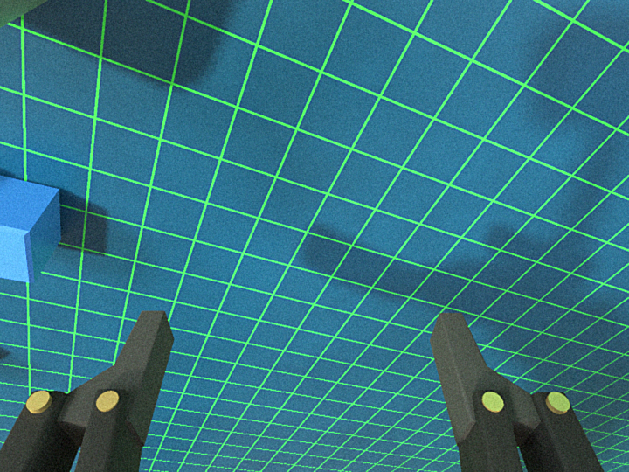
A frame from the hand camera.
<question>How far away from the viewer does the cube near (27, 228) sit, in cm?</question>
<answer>16.0 cm</answer>
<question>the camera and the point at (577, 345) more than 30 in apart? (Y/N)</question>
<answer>N</answer>
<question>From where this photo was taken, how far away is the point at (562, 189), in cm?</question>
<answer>19.3 cm</answer>
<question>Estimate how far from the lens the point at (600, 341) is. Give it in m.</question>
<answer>0.276 m</answer>
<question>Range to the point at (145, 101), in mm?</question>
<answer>158 mm</answer>
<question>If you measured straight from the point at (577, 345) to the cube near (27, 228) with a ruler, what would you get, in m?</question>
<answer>0.313 m</answer>
